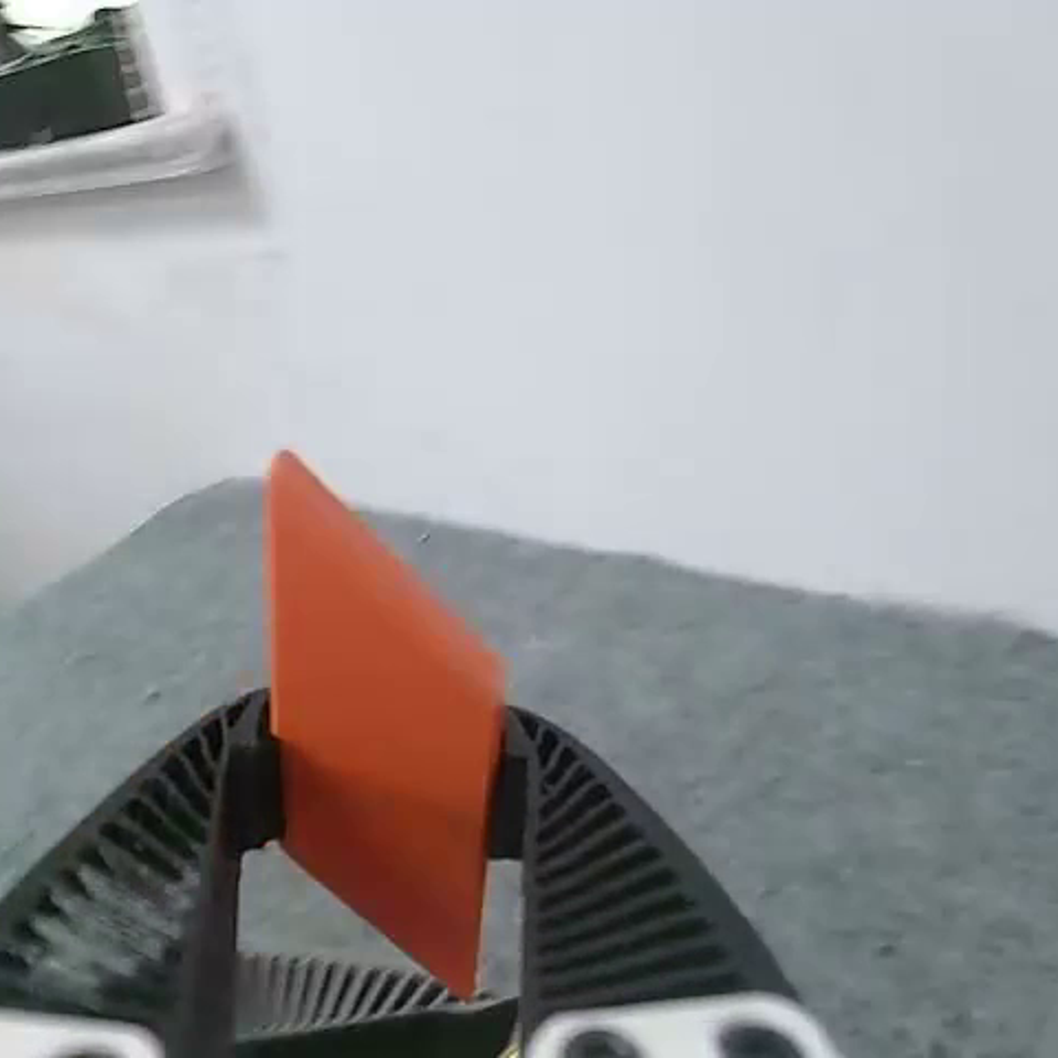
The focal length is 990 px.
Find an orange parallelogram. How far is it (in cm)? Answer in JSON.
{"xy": [384, 688], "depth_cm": 11.6}
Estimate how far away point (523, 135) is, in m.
0.468
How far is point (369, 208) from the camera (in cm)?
54.2
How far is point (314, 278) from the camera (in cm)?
59.2
